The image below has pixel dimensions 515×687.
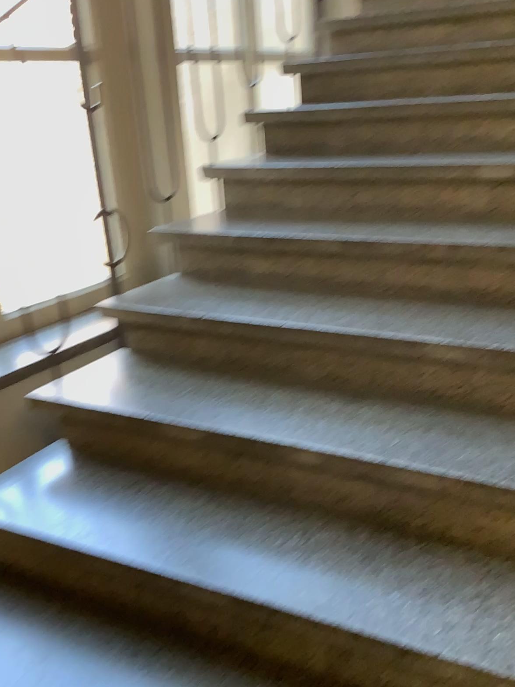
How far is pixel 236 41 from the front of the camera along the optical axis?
3641 millimetres

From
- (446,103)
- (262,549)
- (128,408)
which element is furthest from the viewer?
(446,103)

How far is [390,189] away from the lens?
216 cm

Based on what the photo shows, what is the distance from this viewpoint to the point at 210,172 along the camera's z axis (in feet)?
8.07

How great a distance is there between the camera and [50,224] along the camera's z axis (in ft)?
7.82

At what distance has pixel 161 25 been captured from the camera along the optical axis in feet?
8.55

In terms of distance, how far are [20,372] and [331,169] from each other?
3.84 ft

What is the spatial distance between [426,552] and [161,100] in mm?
1925

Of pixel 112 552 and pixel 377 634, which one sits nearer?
pixel 377 634

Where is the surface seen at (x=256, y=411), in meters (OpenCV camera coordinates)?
(0.00, 0.17, 1.70)

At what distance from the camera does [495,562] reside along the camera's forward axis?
1361 mm

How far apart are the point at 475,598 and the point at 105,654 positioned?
0.74m

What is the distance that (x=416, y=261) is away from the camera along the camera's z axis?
192 centimetres

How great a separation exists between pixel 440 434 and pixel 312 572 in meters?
0.42

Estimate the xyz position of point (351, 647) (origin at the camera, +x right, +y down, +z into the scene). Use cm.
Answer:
(17, 56, 126)

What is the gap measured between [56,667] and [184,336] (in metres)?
0.89

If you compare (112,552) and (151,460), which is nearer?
(112,552)

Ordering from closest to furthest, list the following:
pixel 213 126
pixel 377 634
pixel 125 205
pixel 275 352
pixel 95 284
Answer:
pixel 377 634
pixel 275 352
pixel 125 205
pixel 95 284
pixel 213 126

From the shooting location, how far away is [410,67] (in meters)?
2.78

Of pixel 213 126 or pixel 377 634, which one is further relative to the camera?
pixel 213 126

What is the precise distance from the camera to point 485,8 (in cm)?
273

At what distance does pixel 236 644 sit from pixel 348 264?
111 centimetres

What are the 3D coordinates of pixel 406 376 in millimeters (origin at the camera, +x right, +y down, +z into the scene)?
(362, 78, 1682)
